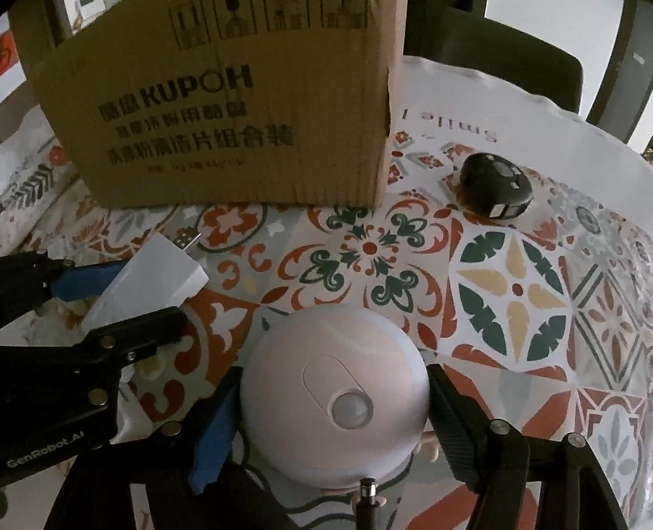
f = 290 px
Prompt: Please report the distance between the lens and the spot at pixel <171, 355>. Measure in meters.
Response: 0.131 meters

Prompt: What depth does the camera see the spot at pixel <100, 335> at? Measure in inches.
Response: 3.4 inches

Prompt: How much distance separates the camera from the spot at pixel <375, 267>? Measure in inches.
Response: 6.1 inches

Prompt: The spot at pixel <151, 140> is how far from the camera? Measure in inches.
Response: 5.4 inches

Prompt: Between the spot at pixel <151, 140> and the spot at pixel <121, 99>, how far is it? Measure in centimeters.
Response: 3.4 centimeters

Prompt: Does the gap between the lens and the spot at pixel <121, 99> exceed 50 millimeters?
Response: yes

